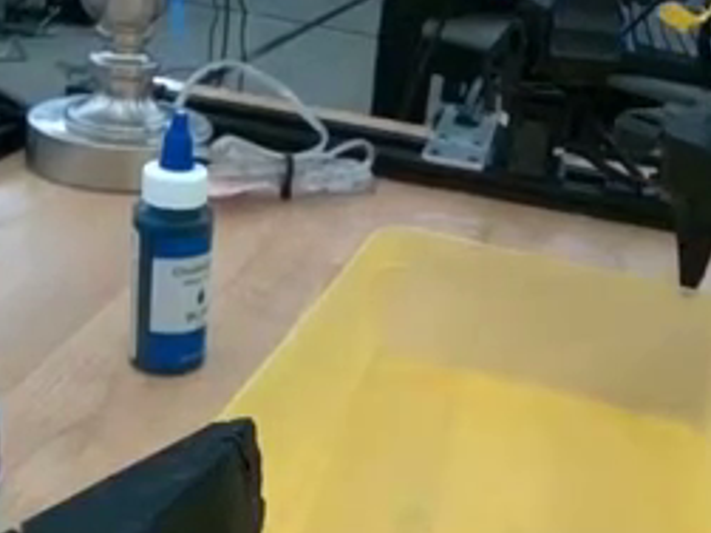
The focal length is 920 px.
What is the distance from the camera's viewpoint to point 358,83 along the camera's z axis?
3.291 meters

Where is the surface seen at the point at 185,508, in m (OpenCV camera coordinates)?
(-0.015, 0.022, 0.087)

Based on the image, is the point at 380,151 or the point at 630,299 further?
the point at 380,151

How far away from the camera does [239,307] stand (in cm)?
50.5

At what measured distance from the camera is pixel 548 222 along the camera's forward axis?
2.260ft

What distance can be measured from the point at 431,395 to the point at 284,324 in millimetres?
95

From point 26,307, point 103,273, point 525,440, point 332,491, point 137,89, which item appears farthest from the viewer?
point 137,89

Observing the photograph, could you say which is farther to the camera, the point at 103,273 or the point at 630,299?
the point at 103,273

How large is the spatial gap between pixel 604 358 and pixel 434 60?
2.272ft

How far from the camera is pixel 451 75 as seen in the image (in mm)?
1052

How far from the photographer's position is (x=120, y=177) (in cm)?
63.8

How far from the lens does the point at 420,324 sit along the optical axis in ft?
1.532

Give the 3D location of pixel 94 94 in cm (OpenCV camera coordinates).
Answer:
(-18.1, -12.1, 68.1)

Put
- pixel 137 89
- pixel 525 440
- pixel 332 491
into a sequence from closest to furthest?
1. pixel 332 491
2. pixel 525 440
3. pixel 137 89

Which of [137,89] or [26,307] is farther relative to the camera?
[137,89]

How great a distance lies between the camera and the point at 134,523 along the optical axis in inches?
3.17

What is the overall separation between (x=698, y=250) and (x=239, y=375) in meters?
0.264

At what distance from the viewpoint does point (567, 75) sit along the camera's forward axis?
68.0cm

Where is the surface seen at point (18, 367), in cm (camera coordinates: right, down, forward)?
(-14.7, 4.5, 43.1)

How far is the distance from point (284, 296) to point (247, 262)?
4.6 cm

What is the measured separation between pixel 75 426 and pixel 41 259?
0.166 metres

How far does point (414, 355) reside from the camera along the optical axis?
18.68 inches

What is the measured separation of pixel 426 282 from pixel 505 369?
0.204 ft
